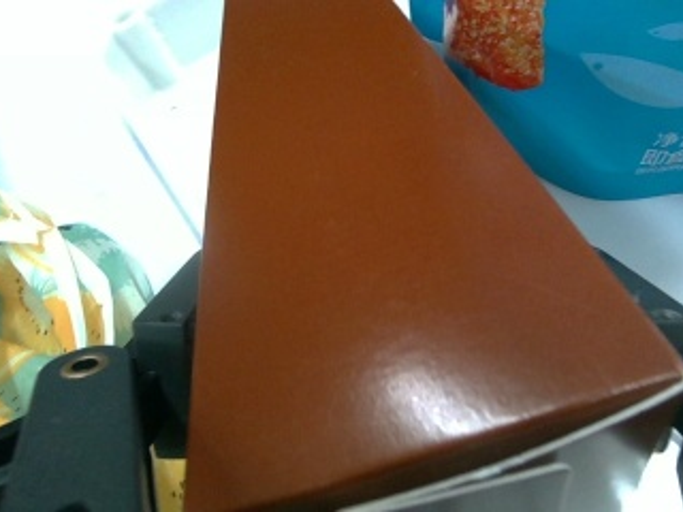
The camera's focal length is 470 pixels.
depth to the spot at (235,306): 7.0 cm
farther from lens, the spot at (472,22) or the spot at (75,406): the spot at (472,22)
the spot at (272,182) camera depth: 8.8 cm
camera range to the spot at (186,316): 8.0 cm
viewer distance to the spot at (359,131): 9.5 cm
